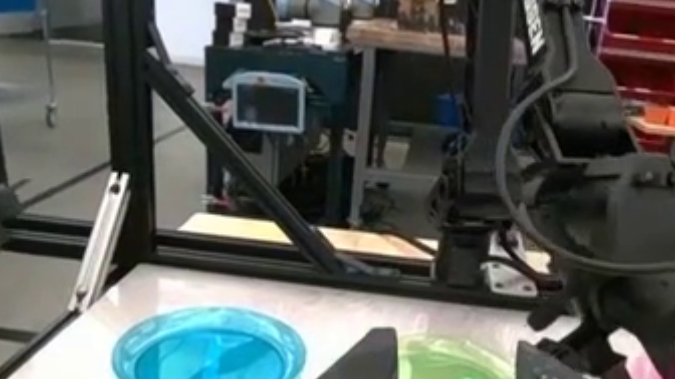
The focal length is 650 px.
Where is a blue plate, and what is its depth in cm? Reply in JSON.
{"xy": [205, 357], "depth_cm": 54.3}
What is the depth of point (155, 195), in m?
0.705
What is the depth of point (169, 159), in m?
3.510
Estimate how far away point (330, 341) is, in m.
0.591
